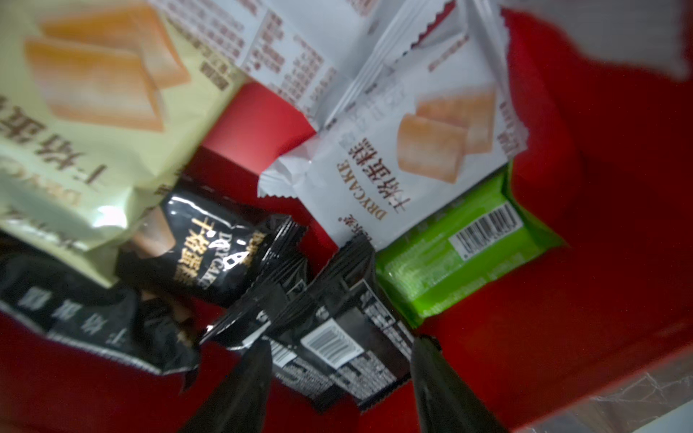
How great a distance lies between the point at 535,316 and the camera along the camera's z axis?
99 mm

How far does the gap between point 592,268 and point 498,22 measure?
9.2 centimetres

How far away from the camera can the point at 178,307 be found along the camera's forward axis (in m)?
0.096

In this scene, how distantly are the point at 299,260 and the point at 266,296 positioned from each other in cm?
1.9

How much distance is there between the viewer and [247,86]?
82 millimetres

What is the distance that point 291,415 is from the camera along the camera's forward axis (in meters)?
0.136

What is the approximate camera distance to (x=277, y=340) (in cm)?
10.1

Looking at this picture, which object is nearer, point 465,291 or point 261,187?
point 261,187

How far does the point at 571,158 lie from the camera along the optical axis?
0.102 meters

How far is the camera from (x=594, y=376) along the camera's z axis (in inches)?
3.02

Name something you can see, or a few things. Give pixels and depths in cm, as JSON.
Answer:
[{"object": "black barcode packet", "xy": [338, 355], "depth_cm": 10.2}]

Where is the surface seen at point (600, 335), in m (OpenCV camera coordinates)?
(0.088, 0.038, 0.082)

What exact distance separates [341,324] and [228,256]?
0.050m

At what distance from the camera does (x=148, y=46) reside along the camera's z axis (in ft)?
0.196

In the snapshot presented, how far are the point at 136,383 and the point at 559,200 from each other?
0.639 ft

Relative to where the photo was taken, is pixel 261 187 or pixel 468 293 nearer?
pixel 261 187

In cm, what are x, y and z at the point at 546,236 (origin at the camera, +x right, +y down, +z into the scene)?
(8.6, 0.9, 10.1)
